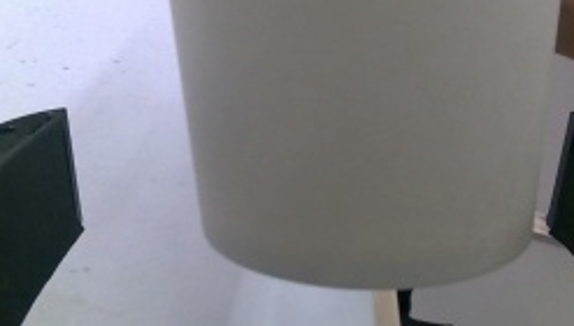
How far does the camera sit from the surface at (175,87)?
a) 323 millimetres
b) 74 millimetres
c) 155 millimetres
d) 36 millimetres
a)
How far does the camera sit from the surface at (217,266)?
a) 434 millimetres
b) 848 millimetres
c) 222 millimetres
c)
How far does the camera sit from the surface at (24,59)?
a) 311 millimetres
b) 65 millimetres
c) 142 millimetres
a)
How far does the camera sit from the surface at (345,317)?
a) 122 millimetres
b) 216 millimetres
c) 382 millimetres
b)
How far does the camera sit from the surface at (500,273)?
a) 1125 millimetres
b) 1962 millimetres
a)
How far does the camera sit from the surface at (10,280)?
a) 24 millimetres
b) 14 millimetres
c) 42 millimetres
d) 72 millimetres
d)
